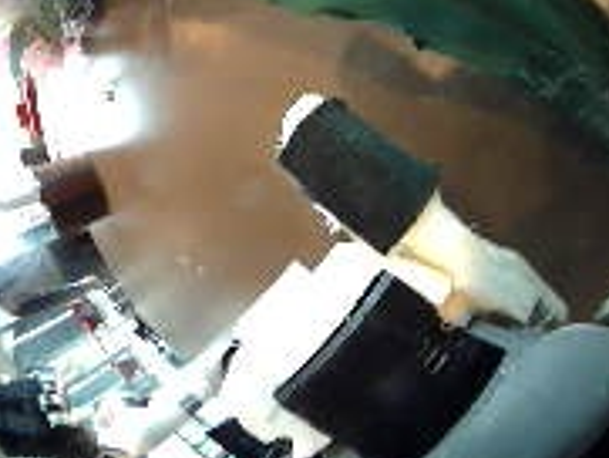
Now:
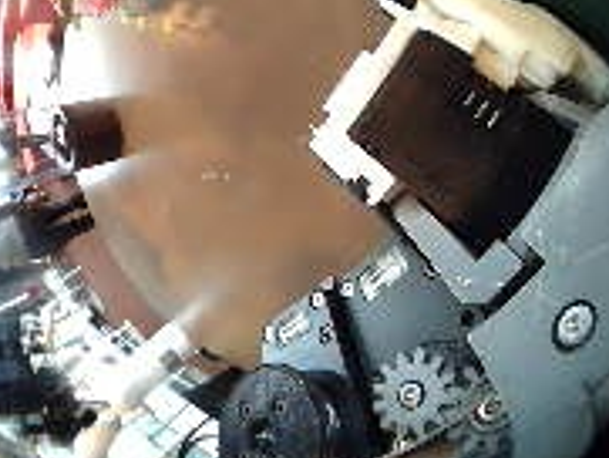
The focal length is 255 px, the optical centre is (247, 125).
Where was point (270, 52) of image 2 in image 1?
[220, 124]
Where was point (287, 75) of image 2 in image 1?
[247, 162]
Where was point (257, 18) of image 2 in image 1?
[195, 72]
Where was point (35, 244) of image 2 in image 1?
[68, 269]
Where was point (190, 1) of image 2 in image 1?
[125, 48]
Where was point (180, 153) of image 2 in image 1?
[154, 228]
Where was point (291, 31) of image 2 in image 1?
[242, 94]
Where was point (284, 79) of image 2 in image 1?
[244, 167]
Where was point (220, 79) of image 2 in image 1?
[171, 154]
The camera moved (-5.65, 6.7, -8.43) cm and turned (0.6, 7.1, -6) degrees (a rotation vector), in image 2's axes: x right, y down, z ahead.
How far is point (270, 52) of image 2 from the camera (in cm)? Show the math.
Same point in image 1: (220, 124)
Lens distortion: small
With the camera's turn undone = (220, 124) rotated by (-0.6, -7.1, 6) degrees = (188, 122)
Parallax in x = 188 - 270 = -82 px
Pixels from centre = 188 - 247 = -59 px
Depth = (focal length × move right - pixels from centre × move ahead) / parallax = (255 × (-5.65) - (-59) × (-8.43)) / (-82) = (-1440.75 - 497.37) / (-82) = -1938.12 / (-82) = 23.6 cm
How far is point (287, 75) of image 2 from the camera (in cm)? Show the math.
Same point in image 1: (247, 162)
Lens distortion: small
With the camera's turn undone = (247, 162) rotated by (-0.6, -7.1, 6) degrees = (211, 163)
Parallax in y = 163 - 75 = 88 px
Pixels from centre = 163 - 125 = 38 px
Depth = (focal length × move down - pixels from centre × move ahead) / parallax = (255 × 6.7 - 38 × (-8.43)) / 88 = (1708.5 - (-320.34)) / 88 = 2028.84 / 88 = 23.1 cm
